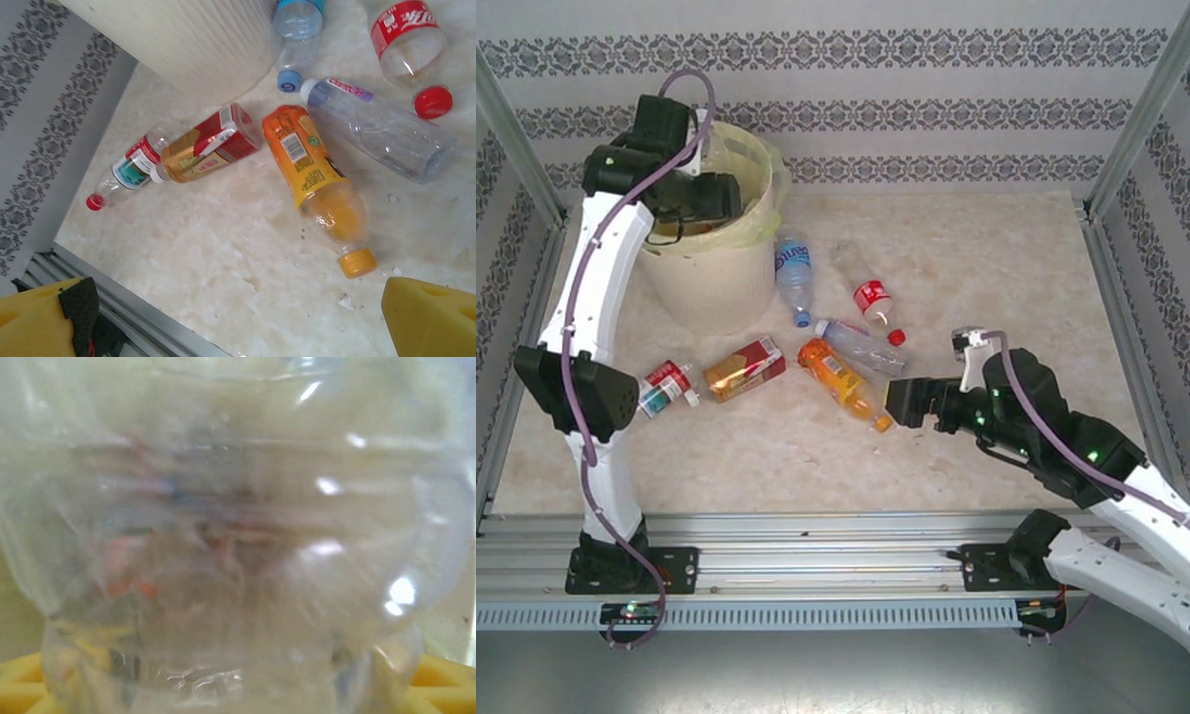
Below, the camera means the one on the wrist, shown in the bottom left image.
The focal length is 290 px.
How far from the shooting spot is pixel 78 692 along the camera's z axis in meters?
0.06

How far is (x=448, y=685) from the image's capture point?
6.5cm

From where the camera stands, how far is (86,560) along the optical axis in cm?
15.6

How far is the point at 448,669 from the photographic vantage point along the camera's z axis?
6.8cm

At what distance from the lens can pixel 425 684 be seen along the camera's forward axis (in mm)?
71

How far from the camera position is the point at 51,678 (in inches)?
2.75

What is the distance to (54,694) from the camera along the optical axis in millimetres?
57

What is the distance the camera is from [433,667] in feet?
0.23

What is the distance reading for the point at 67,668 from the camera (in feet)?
0.23
